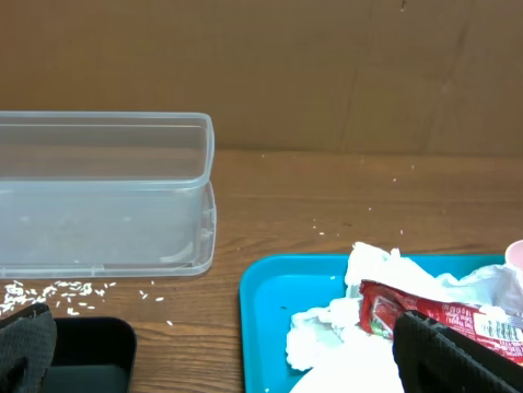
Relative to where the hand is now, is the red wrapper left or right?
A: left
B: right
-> B: right
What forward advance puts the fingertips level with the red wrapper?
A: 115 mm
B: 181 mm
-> A: 115 mm
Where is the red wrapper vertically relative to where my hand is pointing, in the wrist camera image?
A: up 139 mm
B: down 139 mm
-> B: down 139 mm
